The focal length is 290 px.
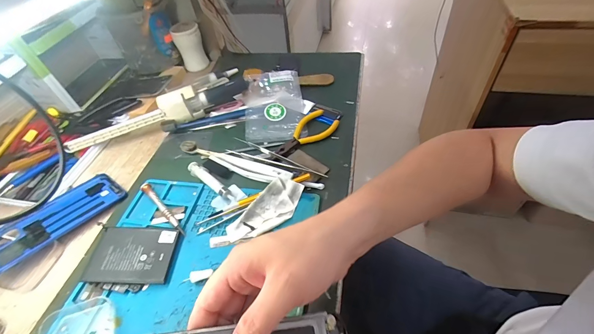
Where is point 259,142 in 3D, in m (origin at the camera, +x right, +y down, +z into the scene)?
(-0.058, -0.037, 0.445)

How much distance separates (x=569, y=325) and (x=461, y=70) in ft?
3.19

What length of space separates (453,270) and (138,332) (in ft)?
1.62

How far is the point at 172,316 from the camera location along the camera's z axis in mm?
289

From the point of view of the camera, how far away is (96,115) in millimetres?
502

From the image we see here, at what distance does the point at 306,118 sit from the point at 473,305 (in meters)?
0.40

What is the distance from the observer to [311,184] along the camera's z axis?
14.72 inches

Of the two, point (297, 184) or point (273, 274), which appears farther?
point (297, 184)

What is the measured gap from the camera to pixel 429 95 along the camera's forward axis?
119.8cm

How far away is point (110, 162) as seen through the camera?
455mm

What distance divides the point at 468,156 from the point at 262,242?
243 millimetres

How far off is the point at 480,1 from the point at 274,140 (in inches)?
29.91

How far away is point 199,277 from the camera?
0.31 m

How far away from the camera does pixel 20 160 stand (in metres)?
0.44

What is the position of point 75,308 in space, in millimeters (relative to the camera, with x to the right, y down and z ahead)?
(-225, 144, 295)

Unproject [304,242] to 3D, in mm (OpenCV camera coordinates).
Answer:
(5, 53, 203)

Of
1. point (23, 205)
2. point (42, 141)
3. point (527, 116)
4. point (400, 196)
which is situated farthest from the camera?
point (527, 116)

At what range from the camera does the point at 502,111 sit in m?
0.93

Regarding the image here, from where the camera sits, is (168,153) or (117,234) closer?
(117,234)

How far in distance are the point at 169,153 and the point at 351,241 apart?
0.34m

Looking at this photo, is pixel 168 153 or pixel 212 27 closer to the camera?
pixel 168 153

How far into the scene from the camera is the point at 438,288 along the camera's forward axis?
1.635 ft

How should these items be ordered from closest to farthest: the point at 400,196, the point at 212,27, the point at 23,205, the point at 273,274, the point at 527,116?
the point at 273,274 → the point at 400,196 → the point at 23,205 → the point at 212,27 → the point at 527,116
